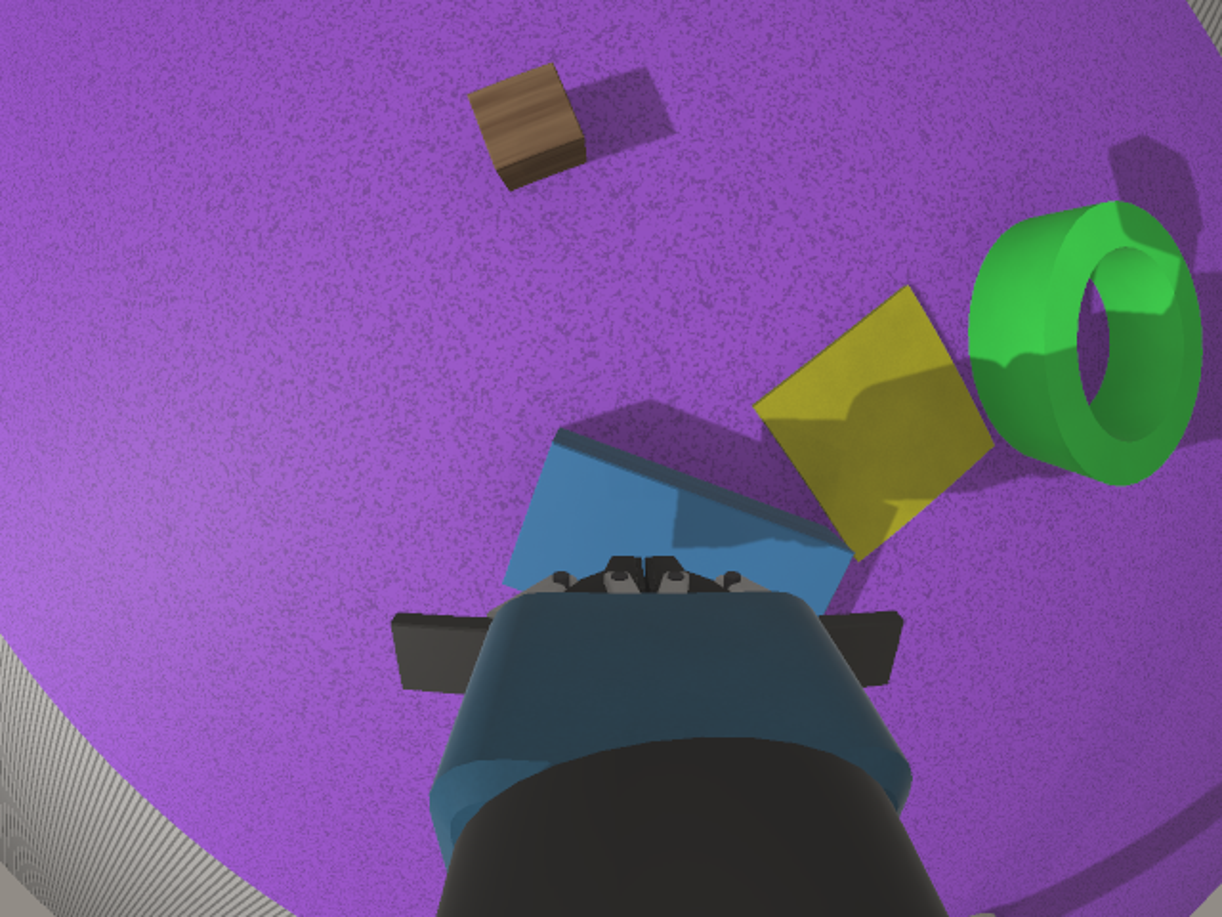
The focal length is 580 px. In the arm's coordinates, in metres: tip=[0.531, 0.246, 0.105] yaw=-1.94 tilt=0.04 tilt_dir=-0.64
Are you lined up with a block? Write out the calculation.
Block: at (665, 518)
Spot straight below the gripper: (639, 550)
Error right in the image ≈ 0.009 m
Error up in the image ≈ 0.011 m
Image right, in the arm's axes = (cos(yaw), sin(yaw)) = (cos(-1.94), sin(-1.94)) = (-0.361, -0.933)
Image up, in the arm's axes = (-sin(yaw), cos(yaw)) = (0.933, -0.361)
Move = error right · image right + error up · image up = 0.009 · (-0.361, -0.933) + 0.011 · (0.933, -0.361) = (0.007, -0.012) m
Goal = tip + move = (0.531, 0.246) + (0.007, -0.012) = (0.538, 0.234) m
Distance to move = √(0.007² + (-0.012)²) = 0.014 m
Lined up (within 0.02 m)? 0.014 < 0.02, so yes
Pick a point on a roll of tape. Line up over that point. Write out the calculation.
Roll of tape: at (1041, 341)
Spot straight below the gripper: (639, 550)
Error right in the image ≈ 0.137 m
Error up in the image ≈ 0.076 m
Image right, in the arm's axes = (cos(yaw), sin(yaw)) = (cos(-1.94), sin(-1.94)) = (-0.361, -0.933)
Image up, in the arm's axes = (-sin(yaw), cos(yaw)) = (0.933, -0.361)
Move = error right · image right + error up · image up = 0.137 · (-0.361, -0.933) + 0.076 · (0.933, -0.361) = (0.021, -0.155) m
Goal = tip + move = (0.531, 0.246) + (0.021, -0.155) = (0.552, 0.091) m
Distance to move = √(0.021² + (-0.155)²) = 0.156 m
Lined up to begin with (within 0.02 m)? 0.156 ≥ 0.02, so no
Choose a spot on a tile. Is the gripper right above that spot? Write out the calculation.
Tile: at (877, 423)
Spot straight below the gripper: (639, 550)
Error right in the image ≈ 0.092 m
Error up in the image ≈ 0.039 m
Image right, in the arm's axes = (cos(yaw), sin(yaw)) = (cos(-1.94), sin(-1.94)) = (-0.361, -0.933)
Image up, in the arm's axes = (-sin(yaw), cos(yaw)) = (0.933, -0.361)
Move = error right · image right + error up · image up = 0.092 · (-0.361, -0.933) + 0.039 · (0.933, -0.361) = (0.003, -0.100) m
Goal = tip + move = (0.531, 0.246) + (0.003, -0.100) = (0.534, 0.146) m
Distance to move = √(0.003² + (-0.100)²) = 0.100 m
Lined up (within 0.02 m)? 0.100 ≥ 0.02, so no
